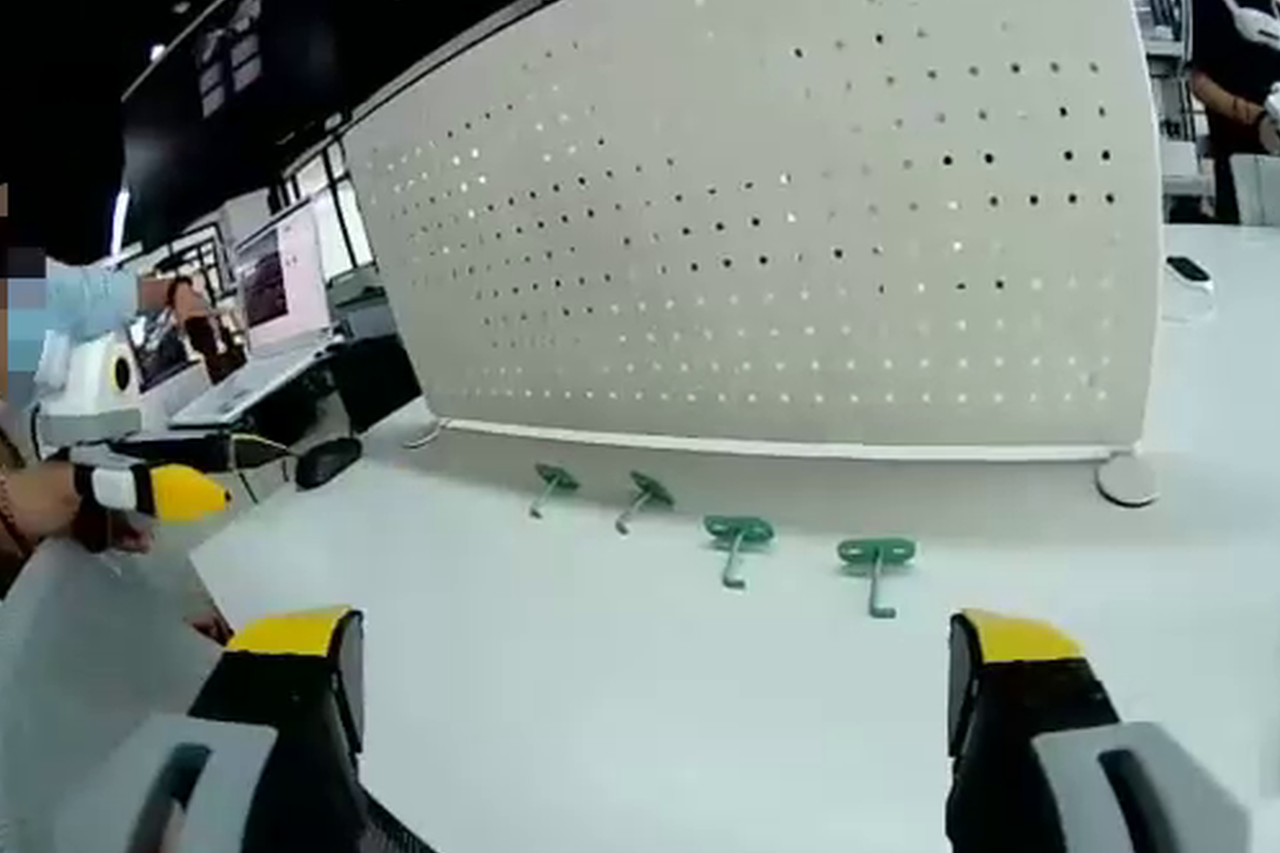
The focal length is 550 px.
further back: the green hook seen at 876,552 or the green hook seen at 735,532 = The green hook seen at 735,532.
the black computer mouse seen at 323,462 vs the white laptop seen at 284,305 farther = The white laptop.
